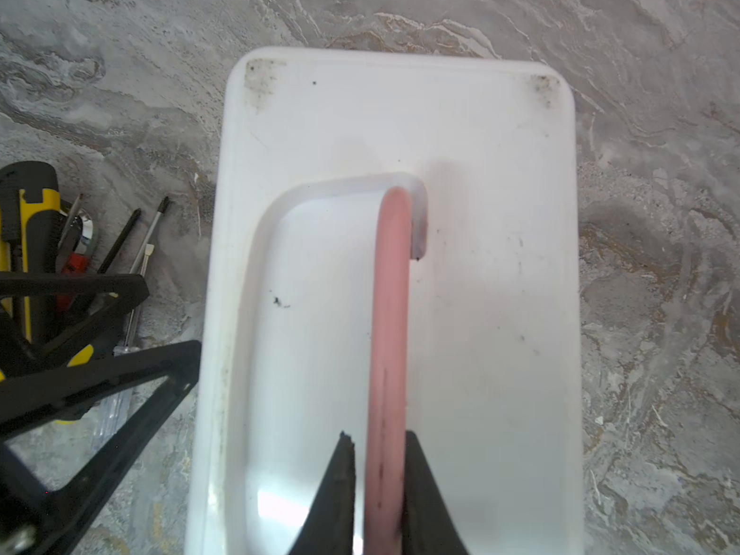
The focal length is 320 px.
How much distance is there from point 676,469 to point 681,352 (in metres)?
0.08

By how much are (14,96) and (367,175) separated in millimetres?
332

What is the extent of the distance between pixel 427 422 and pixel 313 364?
0.04 meters

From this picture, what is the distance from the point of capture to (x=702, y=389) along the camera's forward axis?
238mm

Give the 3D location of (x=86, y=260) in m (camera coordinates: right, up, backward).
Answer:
(-0.213, 0.012, -0.239)

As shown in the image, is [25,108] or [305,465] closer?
[305,465]

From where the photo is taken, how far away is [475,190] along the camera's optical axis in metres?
0.12

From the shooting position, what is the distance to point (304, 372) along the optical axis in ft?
0.36

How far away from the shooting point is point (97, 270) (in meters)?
0.24

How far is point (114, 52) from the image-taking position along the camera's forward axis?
25.5 centimetres

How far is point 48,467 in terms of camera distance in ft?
0.75

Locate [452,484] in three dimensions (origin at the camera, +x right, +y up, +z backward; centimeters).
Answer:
(2.8, -6.6, -10.8)

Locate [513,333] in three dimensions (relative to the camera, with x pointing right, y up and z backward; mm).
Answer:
(51, -19, -112)

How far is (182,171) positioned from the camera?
9.75 inches

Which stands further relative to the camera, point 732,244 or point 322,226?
point 732,244

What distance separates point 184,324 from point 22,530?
15.0 cm

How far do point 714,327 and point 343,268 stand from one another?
0.30 metres

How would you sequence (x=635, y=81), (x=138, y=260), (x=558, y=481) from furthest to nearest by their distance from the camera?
(x=635, y=81), (x=138, y=260), (x=558, y=481)

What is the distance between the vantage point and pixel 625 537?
0.750 feet

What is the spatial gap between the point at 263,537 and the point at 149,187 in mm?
244

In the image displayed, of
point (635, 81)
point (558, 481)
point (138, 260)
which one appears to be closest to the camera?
point (558, 481)

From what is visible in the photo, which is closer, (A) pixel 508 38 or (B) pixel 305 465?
(B) pixel 305 465

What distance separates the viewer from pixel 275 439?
110 millimetres
